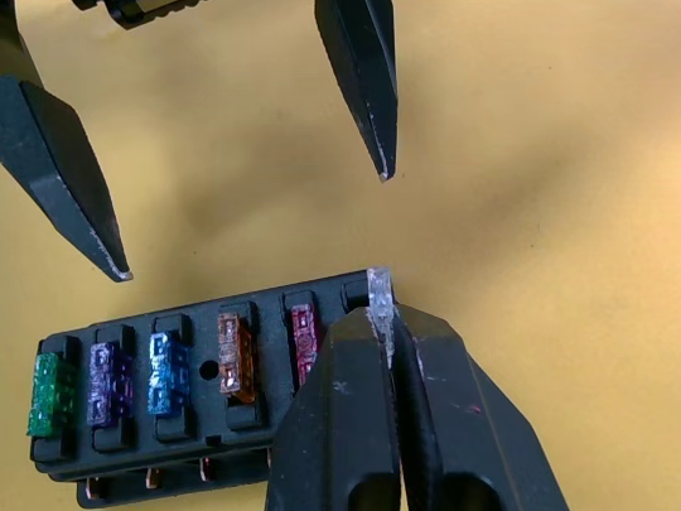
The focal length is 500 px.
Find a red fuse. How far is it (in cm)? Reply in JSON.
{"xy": [235, 353], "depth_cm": 11.4}
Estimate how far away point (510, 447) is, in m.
0.063
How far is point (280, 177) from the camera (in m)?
0.165
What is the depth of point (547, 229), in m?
0.148
